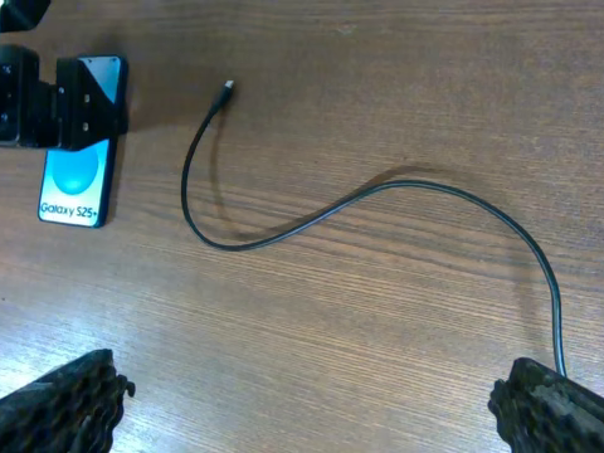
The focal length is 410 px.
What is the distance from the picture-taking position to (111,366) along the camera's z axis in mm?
94

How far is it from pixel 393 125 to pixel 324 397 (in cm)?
20.6

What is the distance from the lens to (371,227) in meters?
0.30

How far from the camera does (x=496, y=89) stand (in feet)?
0.91

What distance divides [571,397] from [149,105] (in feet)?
1.24

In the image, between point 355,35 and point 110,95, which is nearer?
point 355,35

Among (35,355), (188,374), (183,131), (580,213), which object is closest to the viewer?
(580,213)

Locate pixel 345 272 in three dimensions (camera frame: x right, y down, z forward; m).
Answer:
(0.032, 0.034, 0.301)

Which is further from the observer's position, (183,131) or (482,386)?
(183,131)

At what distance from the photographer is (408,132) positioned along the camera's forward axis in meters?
0.29

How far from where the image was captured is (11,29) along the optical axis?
302 mm

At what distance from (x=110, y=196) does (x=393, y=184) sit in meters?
0.25

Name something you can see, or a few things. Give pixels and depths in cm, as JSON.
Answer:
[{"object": "charger", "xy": [412, 185], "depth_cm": 28.6}]

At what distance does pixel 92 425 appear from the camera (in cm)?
8.7

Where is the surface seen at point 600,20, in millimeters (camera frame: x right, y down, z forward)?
(198, -137, 262)

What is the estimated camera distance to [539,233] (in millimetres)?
263

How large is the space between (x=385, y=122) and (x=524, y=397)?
0.24 meters

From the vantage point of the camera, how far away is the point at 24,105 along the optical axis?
11.31 inches
